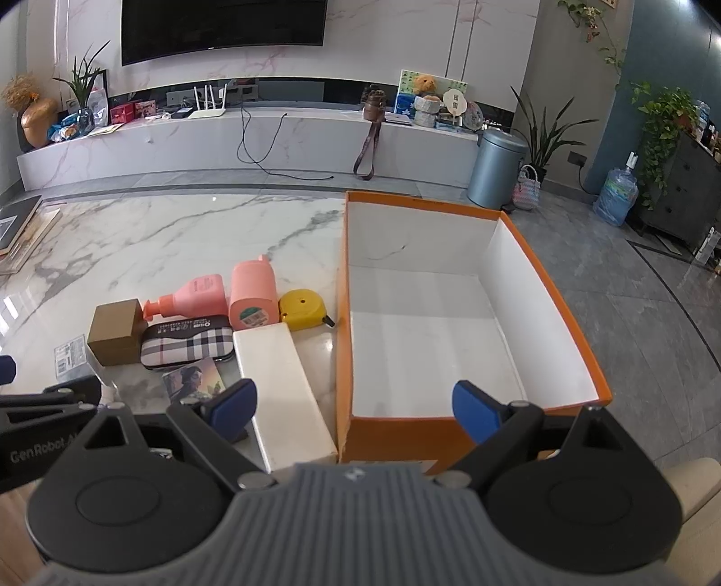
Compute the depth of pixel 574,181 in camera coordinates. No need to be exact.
~203 cm
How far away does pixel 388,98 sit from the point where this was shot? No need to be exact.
~172 cm
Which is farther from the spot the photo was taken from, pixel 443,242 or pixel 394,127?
pixel 394,127
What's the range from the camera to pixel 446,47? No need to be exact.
~145 cm
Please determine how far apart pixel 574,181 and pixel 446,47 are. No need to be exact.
~138 cm
